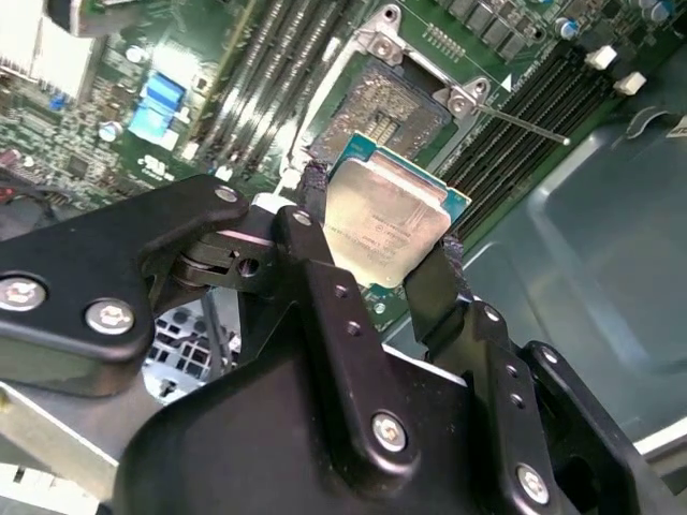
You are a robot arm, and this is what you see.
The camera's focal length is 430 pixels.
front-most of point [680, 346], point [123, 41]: Point [680, 346].
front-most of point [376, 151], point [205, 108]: Point [376, 151].
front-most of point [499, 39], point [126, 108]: Point [499, 39].
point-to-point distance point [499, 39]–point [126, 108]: 18.9cm.
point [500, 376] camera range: 8.9cm.
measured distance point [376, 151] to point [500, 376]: 7.8cm.
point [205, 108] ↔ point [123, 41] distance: 4.8cm.
